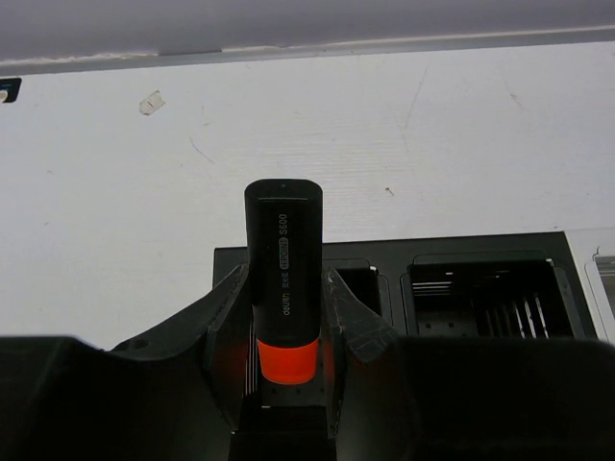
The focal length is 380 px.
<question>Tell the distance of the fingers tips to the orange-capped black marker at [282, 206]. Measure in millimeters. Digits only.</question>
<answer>38</answer>
